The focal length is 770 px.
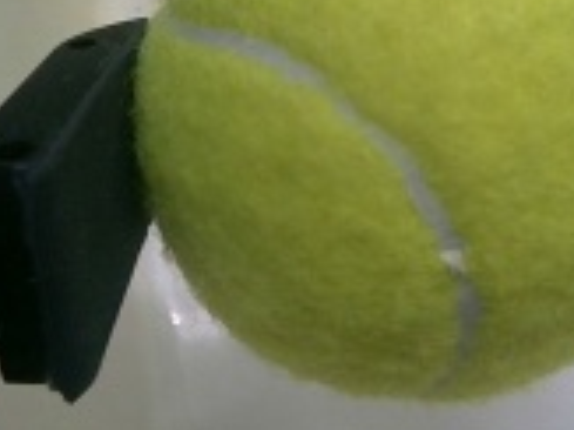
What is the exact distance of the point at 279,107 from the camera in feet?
0.26

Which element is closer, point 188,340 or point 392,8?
point 392,8

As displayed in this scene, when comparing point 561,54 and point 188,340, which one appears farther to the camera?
point 188,340

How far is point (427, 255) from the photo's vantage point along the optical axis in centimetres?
7.8

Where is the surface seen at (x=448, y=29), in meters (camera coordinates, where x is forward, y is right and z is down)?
(0.073, 0.016, -0.018)

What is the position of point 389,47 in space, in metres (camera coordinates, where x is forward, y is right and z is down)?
(0.074, 0.010, -0.017)

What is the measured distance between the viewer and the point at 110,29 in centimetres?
10.4

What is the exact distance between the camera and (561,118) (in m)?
0.07

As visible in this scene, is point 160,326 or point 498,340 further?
point 160,326

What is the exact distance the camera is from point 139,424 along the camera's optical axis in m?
0.18

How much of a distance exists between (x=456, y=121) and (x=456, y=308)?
0.066 ft

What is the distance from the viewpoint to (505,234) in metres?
0.08

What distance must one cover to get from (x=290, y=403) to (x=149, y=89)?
0.11 meters

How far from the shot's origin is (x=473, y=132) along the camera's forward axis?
73mm

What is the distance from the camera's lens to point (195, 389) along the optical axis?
7.28 inches

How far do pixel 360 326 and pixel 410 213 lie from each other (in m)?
0.01

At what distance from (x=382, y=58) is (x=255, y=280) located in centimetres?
2.9

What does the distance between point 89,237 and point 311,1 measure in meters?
0.04

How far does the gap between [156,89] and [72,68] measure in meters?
0.01

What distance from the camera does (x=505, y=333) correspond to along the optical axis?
82mm

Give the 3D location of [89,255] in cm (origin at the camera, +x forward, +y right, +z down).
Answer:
(8.8, -2.2, 0.4)
